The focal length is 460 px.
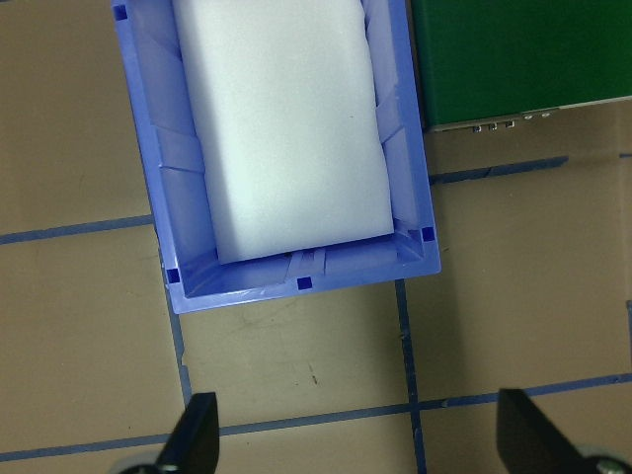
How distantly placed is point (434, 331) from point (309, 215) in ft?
0.634

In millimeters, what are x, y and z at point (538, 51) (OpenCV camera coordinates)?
(193, -164, 402)

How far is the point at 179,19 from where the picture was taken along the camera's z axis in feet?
1.416

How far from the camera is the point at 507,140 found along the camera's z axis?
0.476 metres

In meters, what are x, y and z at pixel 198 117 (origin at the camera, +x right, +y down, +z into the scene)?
(-0.119, -0.118, 0.447)

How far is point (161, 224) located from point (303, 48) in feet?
0.702

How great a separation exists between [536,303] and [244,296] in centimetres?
32.8

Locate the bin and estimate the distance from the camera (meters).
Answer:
(295, 286), 0.367 meters

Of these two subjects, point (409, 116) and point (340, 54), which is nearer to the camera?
point (409, 116)

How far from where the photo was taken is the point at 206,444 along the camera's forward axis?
0.128 m

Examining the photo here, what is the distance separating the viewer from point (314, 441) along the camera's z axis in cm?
53.1

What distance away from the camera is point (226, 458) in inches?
21.10

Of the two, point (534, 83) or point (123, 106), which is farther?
point (123, 106)

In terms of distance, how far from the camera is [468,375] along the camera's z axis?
51.5 centimetres

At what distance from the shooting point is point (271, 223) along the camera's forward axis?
46.2 cm

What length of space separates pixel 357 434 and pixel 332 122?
0.352 m

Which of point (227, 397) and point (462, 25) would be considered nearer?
point (462, 25)

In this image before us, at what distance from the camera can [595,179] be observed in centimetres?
48.1
